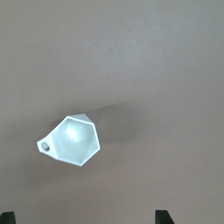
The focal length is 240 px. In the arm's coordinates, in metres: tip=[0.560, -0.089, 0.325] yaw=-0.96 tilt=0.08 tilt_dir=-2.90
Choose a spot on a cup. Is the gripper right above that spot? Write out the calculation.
Cup: pixel (72, 142)
Where the gripper would land: (99, 127)
Error right in the picture ≈ -0.054 m
Error up in the picture ≈ -0.028 m
Picture right, in the arm's axes = (cos(yaw), sin(yaw)) = (cos(-0.96), sin(-0.96)) = (0.574, -0.819)
Picture up, in the arm's axes = (-sin(yaw), cos(yaw)) = (0.819, 0.574)
Move = error right · picture right + error up · picture up = -0.054 · (0.574, -0.819) + (-0.028) · (0.819, 0.574) = (-0.054, 0.028) m
New position = tip + move = (0.560, -0.089) + (-0.054, 0.028) = (0.506, -0.061) m
Length of the move = √((-0.054)² + 0.028²) = 0.061 m
Lined up (within 0.02 m)? 0.061 ≥ 0.02, so no
